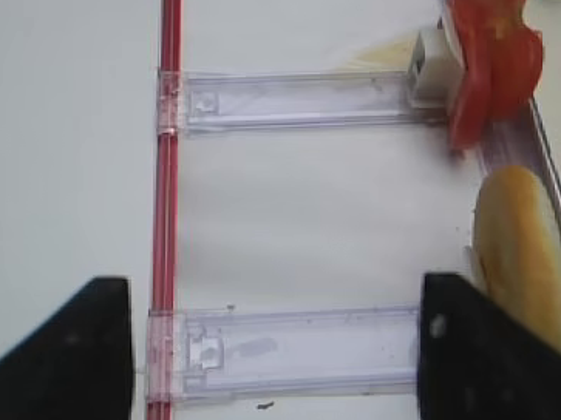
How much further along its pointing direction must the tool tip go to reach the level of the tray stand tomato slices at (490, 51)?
0.254 m
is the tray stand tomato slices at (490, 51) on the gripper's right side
yes
